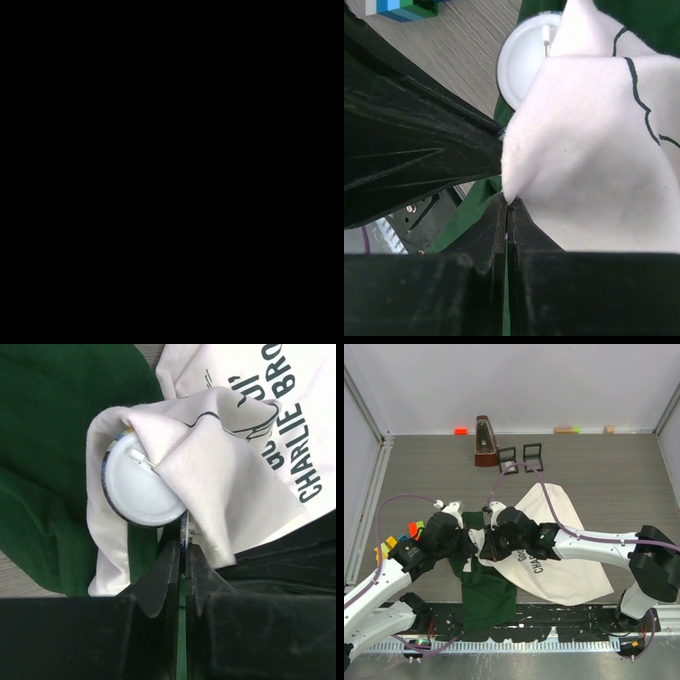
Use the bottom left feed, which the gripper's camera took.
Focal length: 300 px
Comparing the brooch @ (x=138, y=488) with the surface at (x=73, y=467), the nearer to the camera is the brooch @ (x=138, y=488).
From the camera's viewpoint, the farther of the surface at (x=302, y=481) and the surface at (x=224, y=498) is the surface at (x=302, y=481).
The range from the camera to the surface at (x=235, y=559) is 146 mm.
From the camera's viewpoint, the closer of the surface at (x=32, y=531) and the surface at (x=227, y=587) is the surface at (x=227, y=587).
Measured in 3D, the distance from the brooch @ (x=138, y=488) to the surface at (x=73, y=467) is 118 mm.
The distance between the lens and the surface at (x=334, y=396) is 298 mm.
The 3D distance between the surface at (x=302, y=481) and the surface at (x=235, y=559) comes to 196 mm.
